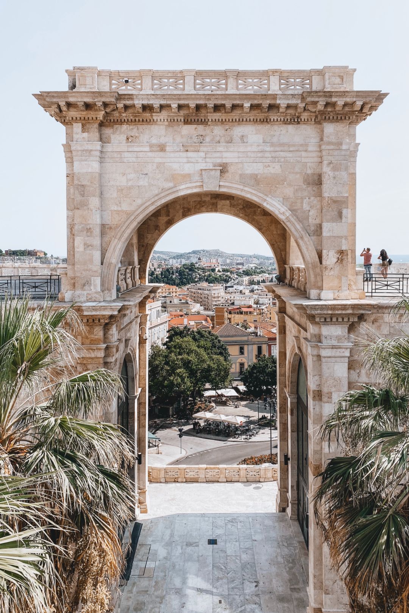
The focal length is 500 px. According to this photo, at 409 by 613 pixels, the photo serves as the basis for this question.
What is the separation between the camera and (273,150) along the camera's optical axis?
13695 mm

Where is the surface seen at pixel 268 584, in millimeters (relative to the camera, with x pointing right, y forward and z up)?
(1905, 14867, -8264)

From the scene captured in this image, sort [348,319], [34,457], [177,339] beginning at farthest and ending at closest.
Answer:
[177,339], [348,319], [34,457]

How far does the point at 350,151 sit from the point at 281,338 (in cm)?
814

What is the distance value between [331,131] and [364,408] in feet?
25.7

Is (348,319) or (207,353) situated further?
(207,353)

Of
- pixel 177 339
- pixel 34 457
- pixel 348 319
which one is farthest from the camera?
pixel 177 339

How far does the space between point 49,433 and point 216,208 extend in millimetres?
14112

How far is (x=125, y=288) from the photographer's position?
54.5 ft

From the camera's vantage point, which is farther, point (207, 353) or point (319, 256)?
point (207, 353)

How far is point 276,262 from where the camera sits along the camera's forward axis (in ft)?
64.1

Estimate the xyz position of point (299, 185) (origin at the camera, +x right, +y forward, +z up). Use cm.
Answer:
(261, 1373, 331)

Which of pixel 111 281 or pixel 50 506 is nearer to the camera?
pixel 50 506

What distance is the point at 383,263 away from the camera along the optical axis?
1659 cm

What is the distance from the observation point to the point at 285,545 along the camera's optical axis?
1694 centimetres

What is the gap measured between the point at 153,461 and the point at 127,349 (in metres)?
23.0

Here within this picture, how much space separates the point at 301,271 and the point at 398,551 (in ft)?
33.2

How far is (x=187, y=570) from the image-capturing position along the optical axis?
15.6 meters

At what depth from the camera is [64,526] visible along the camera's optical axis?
7.18 meters

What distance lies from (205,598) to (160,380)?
35.0 meters

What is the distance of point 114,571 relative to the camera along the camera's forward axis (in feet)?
25.8

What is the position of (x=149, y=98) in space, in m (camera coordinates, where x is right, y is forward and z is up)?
(-1.47, 13.23, 5.51)

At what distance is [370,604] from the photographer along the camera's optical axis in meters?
8.27
